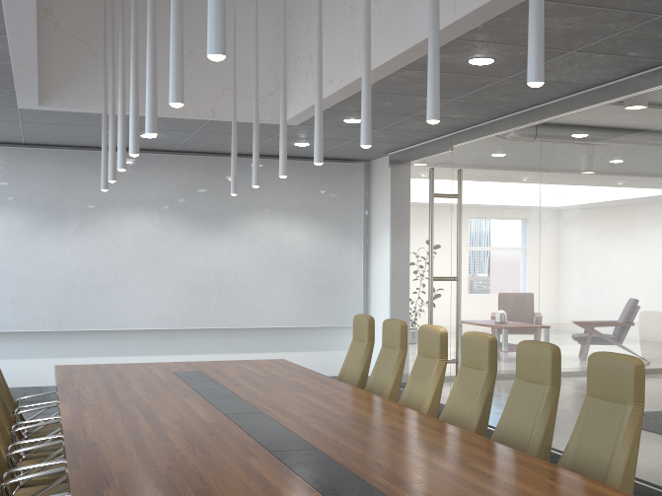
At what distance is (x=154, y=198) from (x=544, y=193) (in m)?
5.85

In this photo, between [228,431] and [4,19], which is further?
[4,19]

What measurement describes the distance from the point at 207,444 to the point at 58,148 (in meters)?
8.36

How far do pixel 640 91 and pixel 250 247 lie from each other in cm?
674

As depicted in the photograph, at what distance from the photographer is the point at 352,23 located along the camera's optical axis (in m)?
7.72

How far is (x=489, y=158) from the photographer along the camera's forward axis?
386 inches

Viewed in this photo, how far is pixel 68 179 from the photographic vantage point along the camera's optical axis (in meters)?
12.0

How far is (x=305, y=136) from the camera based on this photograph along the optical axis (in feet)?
36.2

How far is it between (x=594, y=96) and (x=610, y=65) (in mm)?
869

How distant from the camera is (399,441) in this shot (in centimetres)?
487

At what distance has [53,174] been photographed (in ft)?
39.1

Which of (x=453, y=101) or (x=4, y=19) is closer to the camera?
(x=4, y=19)

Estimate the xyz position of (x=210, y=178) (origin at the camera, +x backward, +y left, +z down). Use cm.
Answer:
(-1259, 172, -98)

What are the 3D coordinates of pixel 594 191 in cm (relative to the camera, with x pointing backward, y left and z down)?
(-793, -239, -51)

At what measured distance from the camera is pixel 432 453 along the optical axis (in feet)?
15.0

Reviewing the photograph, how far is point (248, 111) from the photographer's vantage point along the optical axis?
31.9ft

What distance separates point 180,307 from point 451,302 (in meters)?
4.02

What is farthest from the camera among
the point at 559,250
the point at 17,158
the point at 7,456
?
the point at 17,158

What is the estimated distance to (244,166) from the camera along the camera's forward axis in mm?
12743

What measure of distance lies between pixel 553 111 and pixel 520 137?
0.69 metres

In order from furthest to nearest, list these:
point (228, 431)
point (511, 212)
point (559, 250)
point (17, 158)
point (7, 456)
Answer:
1. point (17, 158)
2. point (511, 212)
3. point (559, 250)
4. point (7, 456)
5. point (228, 431)

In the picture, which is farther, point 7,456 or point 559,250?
point 559,250

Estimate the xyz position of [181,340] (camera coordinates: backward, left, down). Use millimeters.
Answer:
(-12612, 2166, 1342)
